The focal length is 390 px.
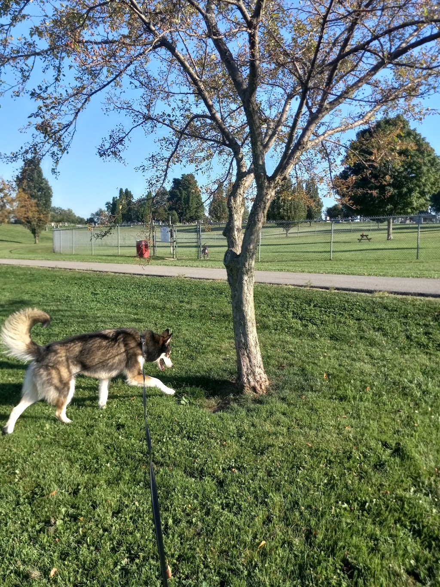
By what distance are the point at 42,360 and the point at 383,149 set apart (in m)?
5.64

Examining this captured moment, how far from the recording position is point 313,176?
22.2ft

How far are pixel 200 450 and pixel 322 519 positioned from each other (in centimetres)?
150

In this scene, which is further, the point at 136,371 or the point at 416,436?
the point at 136,371

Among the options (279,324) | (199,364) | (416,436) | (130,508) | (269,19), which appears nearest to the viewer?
(130,508)

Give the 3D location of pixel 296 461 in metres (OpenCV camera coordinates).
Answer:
(0.76, 1.67, 3.90)

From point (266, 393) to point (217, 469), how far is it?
2.00 metres

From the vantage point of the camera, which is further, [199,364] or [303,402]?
[199,364]

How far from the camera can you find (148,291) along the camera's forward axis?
12531mm

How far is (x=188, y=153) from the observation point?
7.35 metres

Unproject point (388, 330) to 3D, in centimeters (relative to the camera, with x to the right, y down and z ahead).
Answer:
(341, 74, 793)

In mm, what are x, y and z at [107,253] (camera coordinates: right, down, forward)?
(-9569, -3427, 33250)

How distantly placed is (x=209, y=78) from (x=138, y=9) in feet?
7.42

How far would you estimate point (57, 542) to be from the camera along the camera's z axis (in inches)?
117

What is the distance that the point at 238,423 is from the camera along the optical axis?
4.76m

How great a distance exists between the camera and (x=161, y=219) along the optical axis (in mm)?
6723

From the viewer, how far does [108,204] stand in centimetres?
756

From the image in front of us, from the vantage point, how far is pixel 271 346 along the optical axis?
768 cm

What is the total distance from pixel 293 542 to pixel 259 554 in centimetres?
28

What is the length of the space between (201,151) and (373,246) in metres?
25.5

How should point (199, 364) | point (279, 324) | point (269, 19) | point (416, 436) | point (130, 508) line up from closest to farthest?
point (130, 508), point (416, 436), point (269, 19), point (199, 364), point (279, 324)

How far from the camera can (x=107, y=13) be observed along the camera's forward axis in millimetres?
5832

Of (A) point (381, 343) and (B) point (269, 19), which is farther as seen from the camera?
(A) point (381, 343)
